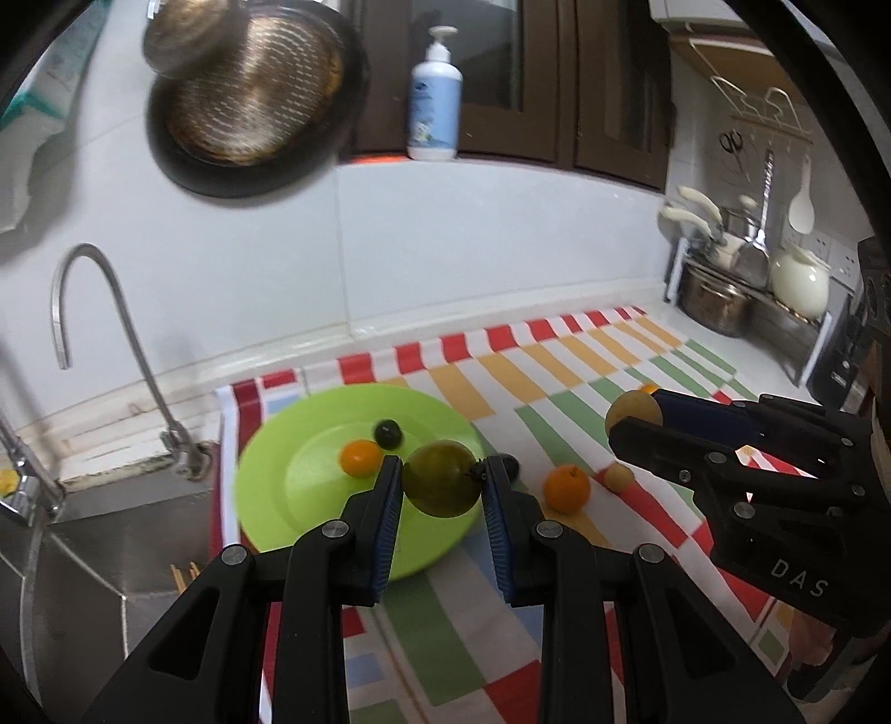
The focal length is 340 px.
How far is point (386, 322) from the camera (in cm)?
42.6
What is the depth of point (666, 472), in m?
0.103
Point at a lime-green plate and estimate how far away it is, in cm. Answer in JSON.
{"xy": [277, 489], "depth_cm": 25.8}
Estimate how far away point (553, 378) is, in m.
0.414
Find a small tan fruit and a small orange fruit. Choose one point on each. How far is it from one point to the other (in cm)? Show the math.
Small tan fruit: at (620, 477), depth ≈ 26.2 cm
Small orange fruit: at (362, 456), depth ≈ 27.1 cm
Offset across the image ≈ 22.3 cm
Depth offset = 27.1 - 26.2 = 0.9 cm
Distance = sqrt(offset across the image^2 + depth offset^2) = sqrt(22.3^2 + 0.9^2) = 22.3 cm
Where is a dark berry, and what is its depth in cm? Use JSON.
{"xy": [389, 434], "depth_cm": 29.8}
